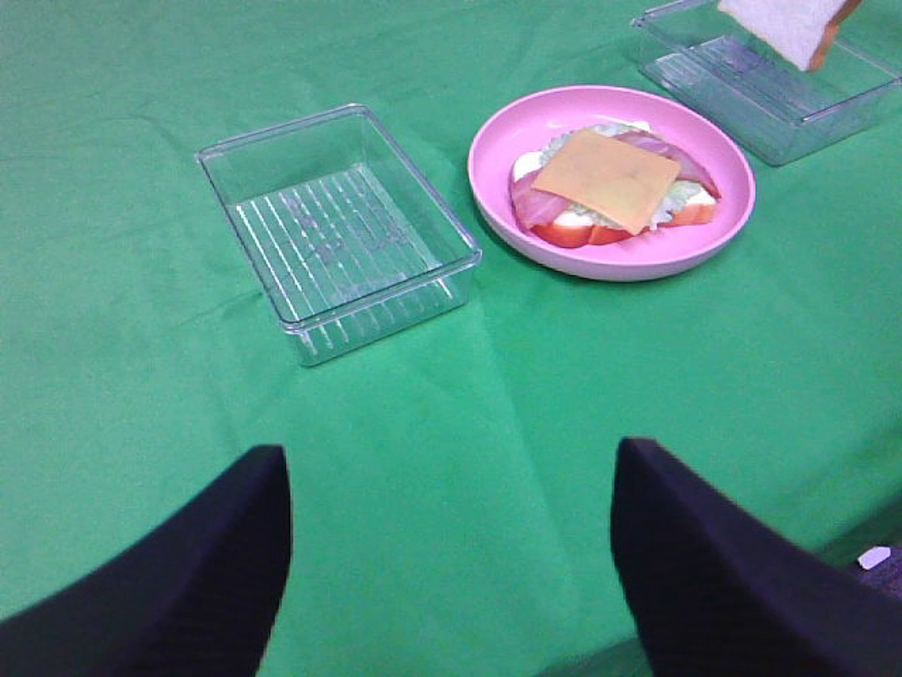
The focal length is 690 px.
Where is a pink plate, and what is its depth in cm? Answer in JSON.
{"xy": [522, 127], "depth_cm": 57.8}
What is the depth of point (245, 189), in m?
0.537
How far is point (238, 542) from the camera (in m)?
0.093
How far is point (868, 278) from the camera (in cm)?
49.5
